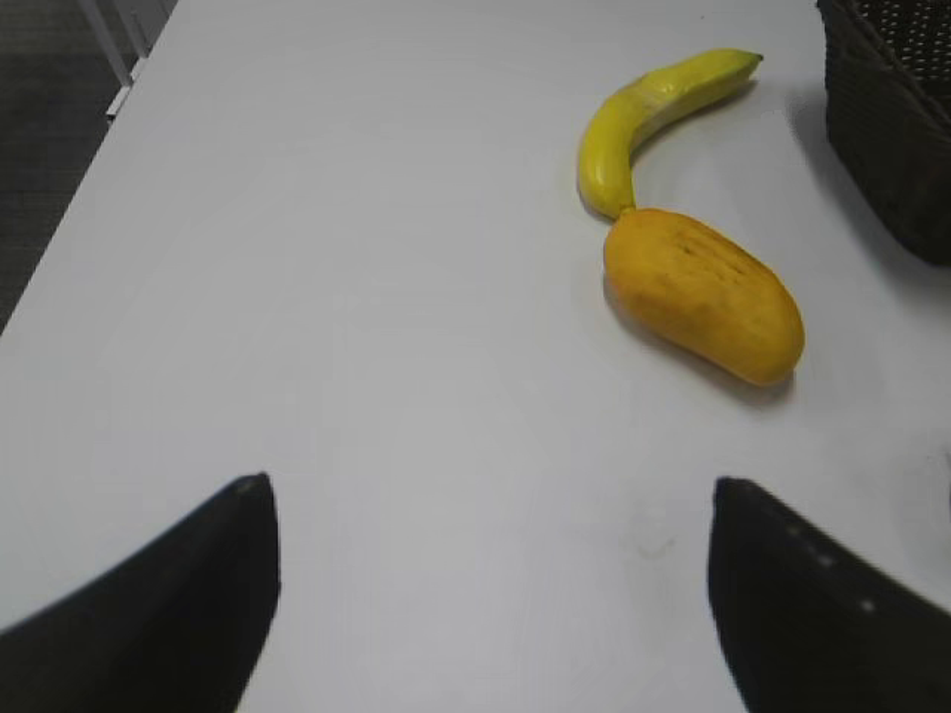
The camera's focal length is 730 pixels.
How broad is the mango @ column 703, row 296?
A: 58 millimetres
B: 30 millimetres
A
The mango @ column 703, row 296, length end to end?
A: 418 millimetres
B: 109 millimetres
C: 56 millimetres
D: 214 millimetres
B
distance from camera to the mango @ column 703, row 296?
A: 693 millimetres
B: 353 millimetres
B
